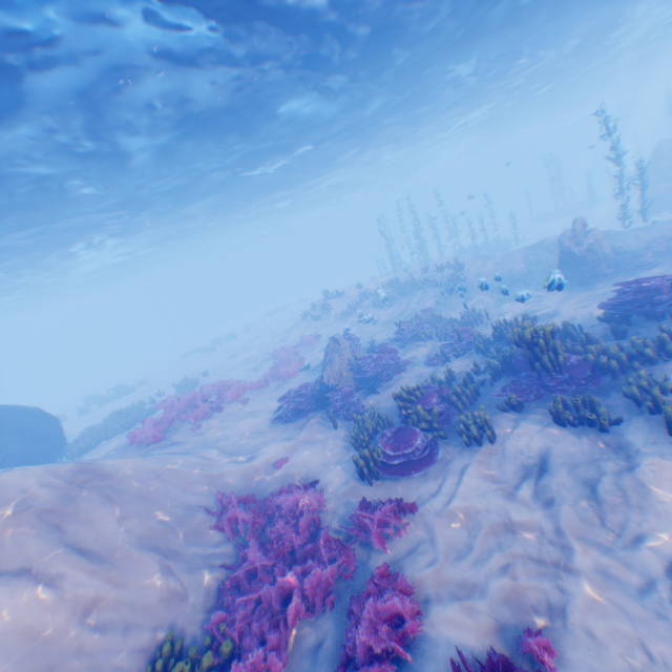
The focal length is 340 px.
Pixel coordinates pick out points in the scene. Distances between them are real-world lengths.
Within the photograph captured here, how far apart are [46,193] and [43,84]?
863 cm

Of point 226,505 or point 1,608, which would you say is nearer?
point 1,608

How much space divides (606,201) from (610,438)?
4485 cm

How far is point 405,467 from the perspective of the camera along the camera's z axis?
27.0ft

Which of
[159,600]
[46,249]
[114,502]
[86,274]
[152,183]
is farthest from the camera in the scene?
[86,274]

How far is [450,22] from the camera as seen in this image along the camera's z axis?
47.2 ft

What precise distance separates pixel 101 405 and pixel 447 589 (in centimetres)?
3241

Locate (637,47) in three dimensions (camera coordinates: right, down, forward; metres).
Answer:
(26.66, -25.45, 29.67)

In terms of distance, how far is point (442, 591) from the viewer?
5445 mm

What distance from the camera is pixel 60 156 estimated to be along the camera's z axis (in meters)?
13.6

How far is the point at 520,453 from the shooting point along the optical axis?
24.6ft

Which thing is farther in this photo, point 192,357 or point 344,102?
point 192,357

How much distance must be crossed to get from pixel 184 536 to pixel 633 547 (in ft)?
26.8

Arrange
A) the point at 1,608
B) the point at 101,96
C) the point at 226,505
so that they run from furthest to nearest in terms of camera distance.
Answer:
the point at 101,96 → the point at 226,505 → the point at 1,608

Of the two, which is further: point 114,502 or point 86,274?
point 86,274

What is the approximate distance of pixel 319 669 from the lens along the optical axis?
16.6 feet

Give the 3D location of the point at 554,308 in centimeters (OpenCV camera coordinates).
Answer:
(862, -110, 1323)

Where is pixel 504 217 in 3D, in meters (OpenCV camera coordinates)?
(32.63, -22.87, 65.06)

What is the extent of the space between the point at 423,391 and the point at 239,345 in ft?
84.8

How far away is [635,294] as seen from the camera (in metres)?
8.59

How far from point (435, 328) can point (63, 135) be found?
1683cm

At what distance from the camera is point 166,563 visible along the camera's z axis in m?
6.49

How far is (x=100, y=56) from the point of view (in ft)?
31.0
